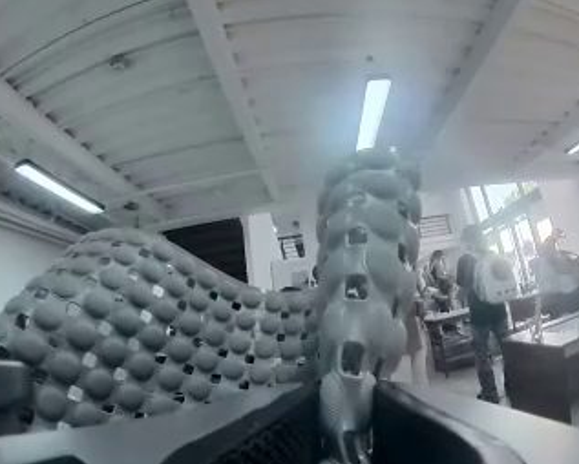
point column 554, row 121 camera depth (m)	2.4
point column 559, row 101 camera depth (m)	2.0
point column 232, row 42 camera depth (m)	1.7
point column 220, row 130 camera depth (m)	2.5
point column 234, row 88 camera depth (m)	1.9
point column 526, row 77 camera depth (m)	1.8
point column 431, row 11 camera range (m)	1.4
